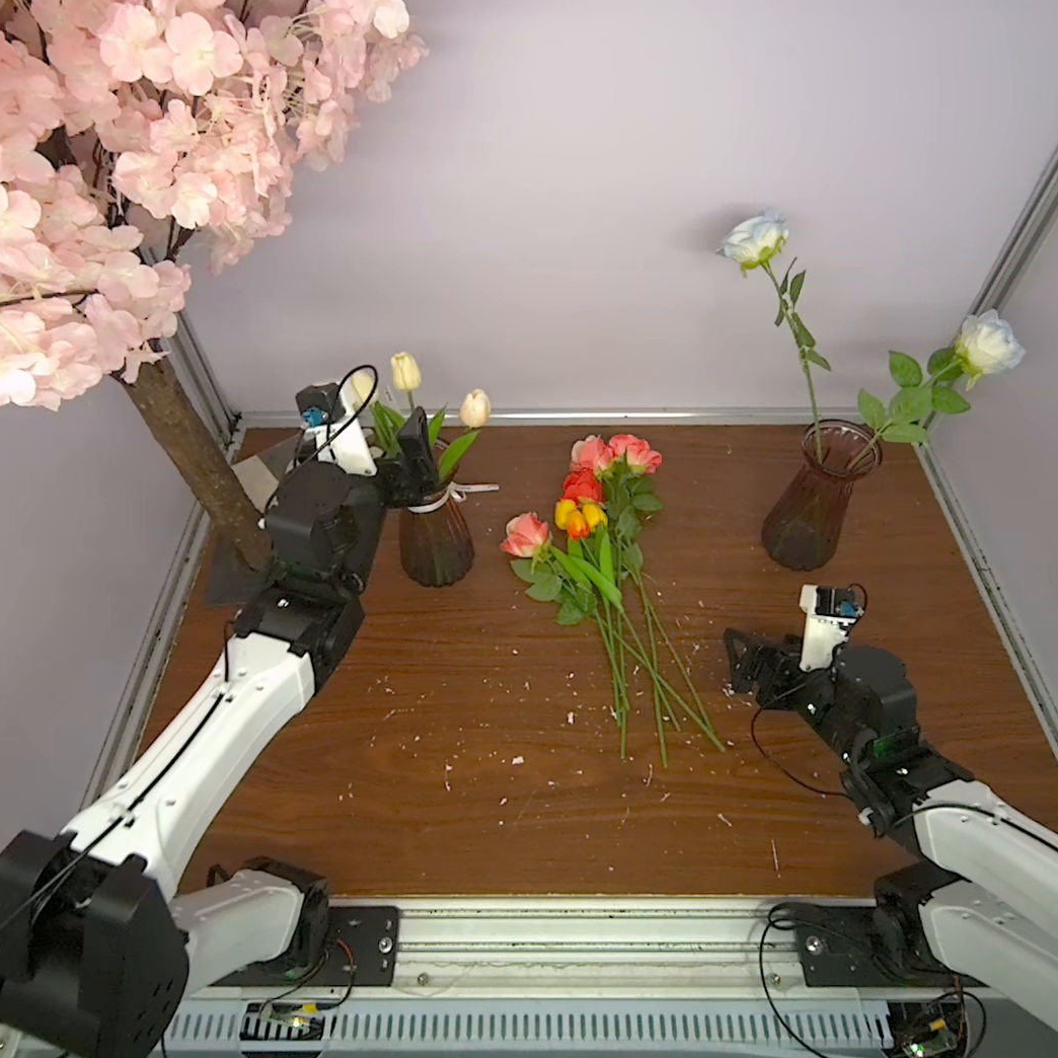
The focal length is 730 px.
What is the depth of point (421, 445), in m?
0.685
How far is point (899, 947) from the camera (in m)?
0.659
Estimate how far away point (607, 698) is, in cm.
91.9
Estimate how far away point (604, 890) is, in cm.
78.7
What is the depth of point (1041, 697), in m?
0.966
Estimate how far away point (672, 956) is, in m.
0.757
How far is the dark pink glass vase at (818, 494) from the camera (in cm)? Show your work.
Opposite edges: (781, 567), (854, 421)
True size ≈ 22.6 cm
Size in the image = √((854 - 781)² + (567 - 421)²) = 163 px
Distance = focal length · true size / size in the image = 730 · 22.6 / 163 = 101.2 cm
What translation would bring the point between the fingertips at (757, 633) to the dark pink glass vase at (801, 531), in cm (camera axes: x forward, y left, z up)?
13.5, -10.1, 11.3
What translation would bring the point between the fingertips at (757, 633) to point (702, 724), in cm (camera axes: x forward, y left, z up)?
1.2, 6.2, -11.1
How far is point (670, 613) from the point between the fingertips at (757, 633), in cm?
14.9
